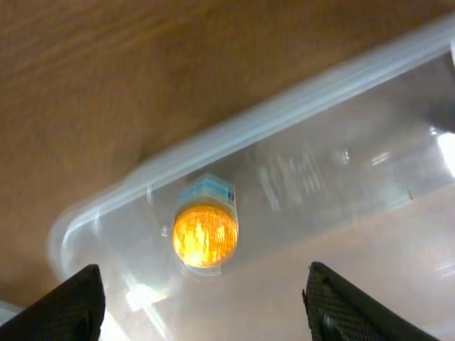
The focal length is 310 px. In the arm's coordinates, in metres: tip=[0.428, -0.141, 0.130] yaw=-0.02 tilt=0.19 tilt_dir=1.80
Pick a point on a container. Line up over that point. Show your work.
Container: pixel (372, 189)
Where the gripper would land: (216, 167)
Gap right in the image ~ 0.115 m
Gap up in the image ~ -0.015 m
Image right, in the arm's axes = (cos(yaw), sin(yaw)) = (cos(-0.02), sin(-0.02)) = (1.000, -0.020)
Image up, in the arm's axes = (-sin(yaw), cos(yaw)) = (0.020, 1.000)
Move = gap right * image right + gap up * image up = 0.115 * (1.000, -0.020) + (-0.015) * (0.020, 1.000) = (0.115, -0.017) m
Goal = tip + move = (0.428, -0.141) + (0.115, -0.017) = (0.543, -0.158) m
Distance to move = sqrt(0.115**2 + (-0.017)**2) = 0.116 m
Lined up before the move (within 0.02 m)? 0.116 >= 0.02, so no
